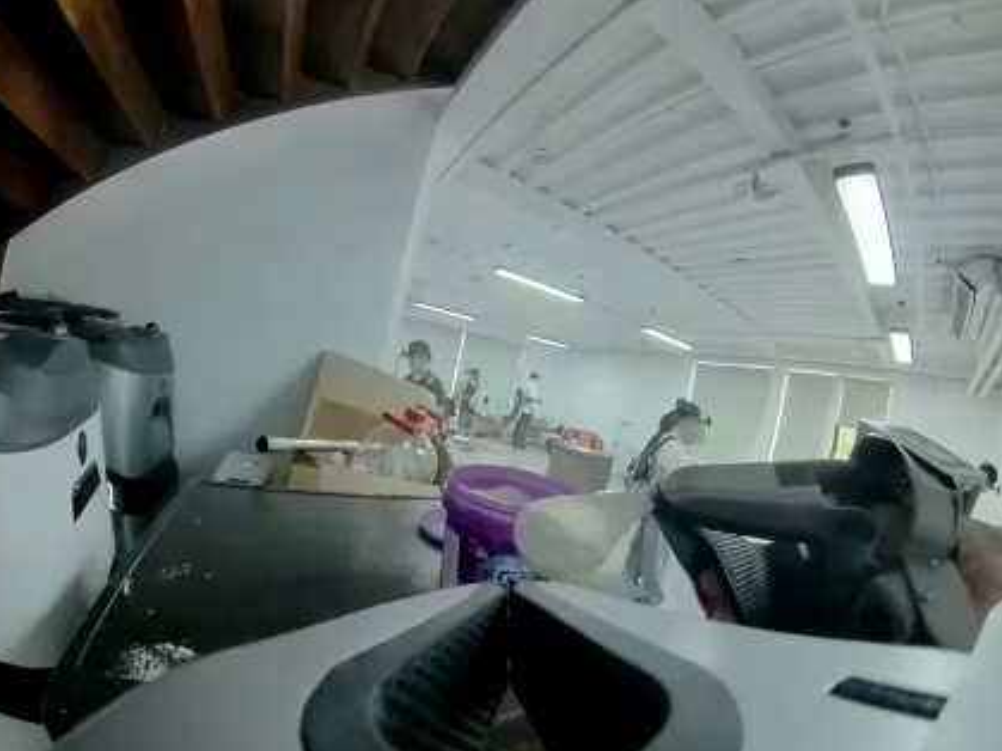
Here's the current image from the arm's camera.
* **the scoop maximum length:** 2.2 inches
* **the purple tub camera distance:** 14.0 inches
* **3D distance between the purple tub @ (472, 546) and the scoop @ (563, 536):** 8.4 inches
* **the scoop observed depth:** 6.6 inches
